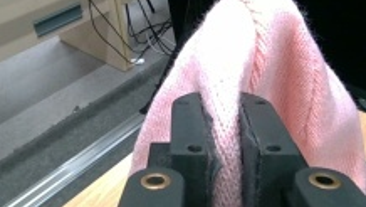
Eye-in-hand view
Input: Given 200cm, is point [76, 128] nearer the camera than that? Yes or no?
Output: Yes.
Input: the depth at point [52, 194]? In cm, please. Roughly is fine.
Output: 121cm.
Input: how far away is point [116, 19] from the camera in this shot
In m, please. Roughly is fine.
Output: 1.62m.
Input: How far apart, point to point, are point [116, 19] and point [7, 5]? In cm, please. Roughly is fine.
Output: 49cm.
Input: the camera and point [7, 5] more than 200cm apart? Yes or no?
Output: No.
